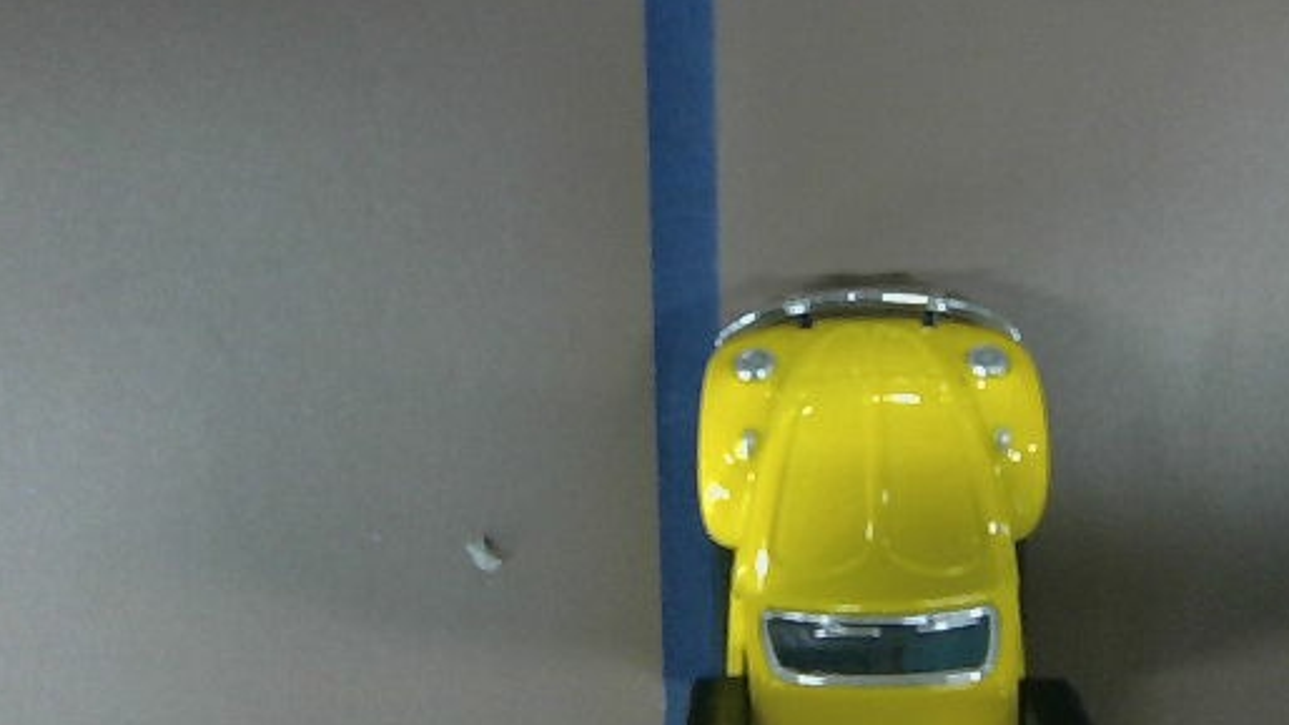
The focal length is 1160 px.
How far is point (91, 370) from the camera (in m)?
0.18
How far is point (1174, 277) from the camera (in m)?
0.17
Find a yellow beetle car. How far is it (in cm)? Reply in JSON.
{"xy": [873, 430], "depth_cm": 15.0}
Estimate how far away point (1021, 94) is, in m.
0.17
